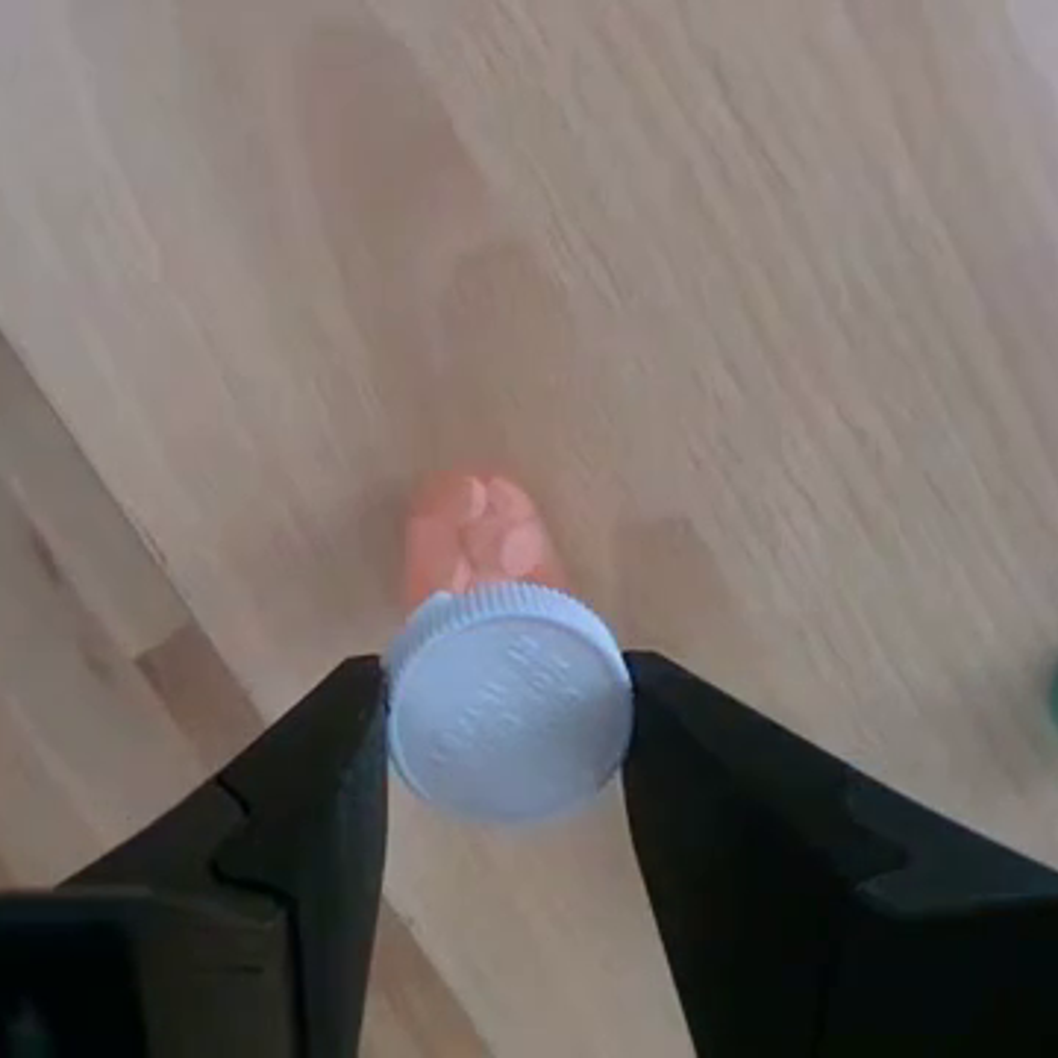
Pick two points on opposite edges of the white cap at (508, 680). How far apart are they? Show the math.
True span ~ 2.5 cm
Endpoints: (508, 583), (508, 821)
Span in pixels = 821 - 583 = 238 px
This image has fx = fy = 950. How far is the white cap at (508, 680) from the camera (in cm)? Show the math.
Distance from the camera = focal length * true span / span in pixels = 950 * 2.5 / 238 = 10.0 cm
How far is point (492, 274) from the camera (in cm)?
15.1
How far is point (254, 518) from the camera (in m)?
0.16
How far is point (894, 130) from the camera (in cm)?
14.8
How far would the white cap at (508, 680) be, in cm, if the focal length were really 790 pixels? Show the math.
Distance from the camera = focal length * true span / span in pixels = 790 * 2.5 / 238 = 8.3 cm
